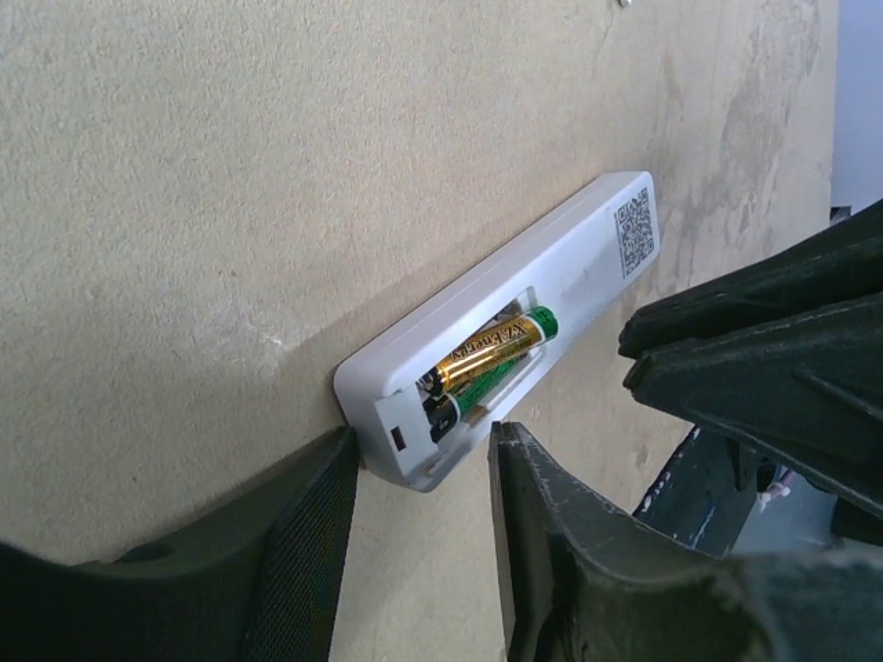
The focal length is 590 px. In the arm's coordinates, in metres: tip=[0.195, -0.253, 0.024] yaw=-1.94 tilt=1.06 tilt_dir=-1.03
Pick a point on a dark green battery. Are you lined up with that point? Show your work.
Dark green battery: pixel (447, 407)
Where the gripper would land, going straight down: (431, 433)
Gap right in the picture ≈ 0.004 m
Gap up in the picture ≈ 0.006 m
Picture right, in the arm's axes = (cos(yaw), sin(yaw)) = (cos(-1.94), sin(-1.94)) = (-0.361, -0.933)
Picture up, in the arm's axes = (-sin(yaw), cos(yaw)) = (0.933, -0.361)
Move = gap right × picture right + gap up × picture up = 0.004 × (-0.361, -0.933) + 0.006 × (0.933, -0.361) = (0.004, -0.006) m
Goal = tip + move = (0.195, -0.253) + (0.004, -0.006) = (0.199, -0.259) m
Length of the move = √(0.004² + (-0.006)²) = 0.007 m
Lined up (within 0.02 m)? 0.007 < 0.02, so yes
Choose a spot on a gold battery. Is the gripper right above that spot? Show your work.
Gold battery: pixel (524, 331)
Where the gripper would land, going straight down: (431, 433)
Gap right in the picture ≈ 0.028 m
Gap up in the picture ≈ 0.024 m
Picture right, in the arm's axes = (cos(yaw), sin(yaw)) = (cos(-1.94), sin(-1.94)) = (-0.361, -0.933)
Picture up, in the arm's axes = (-sin(yaw), cos(yaw)) = (0.933, -0.361)
Move = gap right × picture right + gap up × picture up = 0.028 × (-0.361, -0.933) + 0.024 × (0.933, -0.361) = (0.012, -0.035) m
Goal = tip + move = (0.195, -0.253) + (0.012, -0.035) = (0.207, -0.288) m
Length of the move = √(0.012² + (-0.035)²) = 0.037 m
Lined up (within 0.02 m)? 0.037 ≥ 0.02, so no
